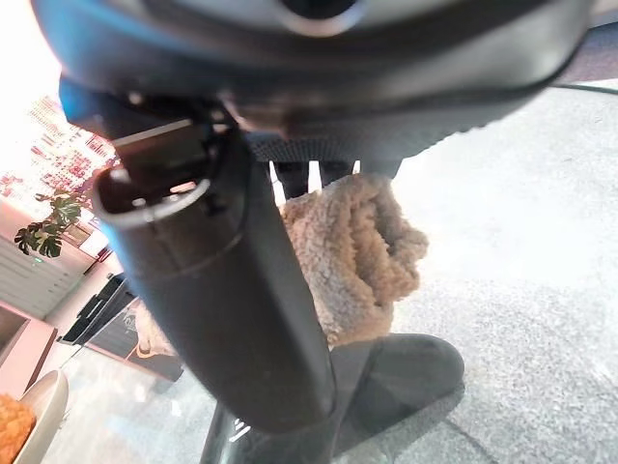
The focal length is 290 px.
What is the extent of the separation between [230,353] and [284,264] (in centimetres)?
2.7

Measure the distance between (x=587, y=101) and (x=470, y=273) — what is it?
0.455m

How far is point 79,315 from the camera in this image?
2.726 ft

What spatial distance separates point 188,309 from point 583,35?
3.71 inches

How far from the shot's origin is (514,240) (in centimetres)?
51.1

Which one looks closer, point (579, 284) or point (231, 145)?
point (231, 145)

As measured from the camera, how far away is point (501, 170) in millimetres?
634

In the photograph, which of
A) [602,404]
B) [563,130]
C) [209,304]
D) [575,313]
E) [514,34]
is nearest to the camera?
[514,34]

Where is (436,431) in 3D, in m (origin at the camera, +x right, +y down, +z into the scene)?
(0.175, 0.261, 0.396)

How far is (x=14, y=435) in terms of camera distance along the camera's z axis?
0.311m

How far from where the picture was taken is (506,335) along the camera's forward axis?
425mm

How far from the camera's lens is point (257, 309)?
0.071 m

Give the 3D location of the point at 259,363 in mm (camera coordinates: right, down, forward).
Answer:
(-14, 34, 80)

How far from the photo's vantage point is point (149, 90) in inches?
2.07

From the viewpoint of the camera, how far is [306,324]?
8.5 cm

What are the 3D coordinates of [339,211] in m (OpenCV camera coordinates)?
(0.010, -0.009, 0.094)

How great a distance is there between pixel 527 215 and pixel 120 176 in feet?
2.096

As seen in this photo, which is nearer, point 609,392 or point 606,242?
point 609,392

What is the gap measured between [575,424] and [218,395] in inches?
17.14

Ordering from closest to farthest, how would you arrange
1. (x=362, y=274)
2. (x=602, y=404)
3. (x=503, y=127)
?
(x=362, y=274) → (x=602, y=404) → (x=503, y=127)

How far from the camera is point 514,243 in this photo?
0.508 meters

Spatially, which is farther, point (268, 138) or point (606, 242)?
point (606, 242)

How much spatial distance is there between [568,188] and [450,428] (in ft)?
1.482
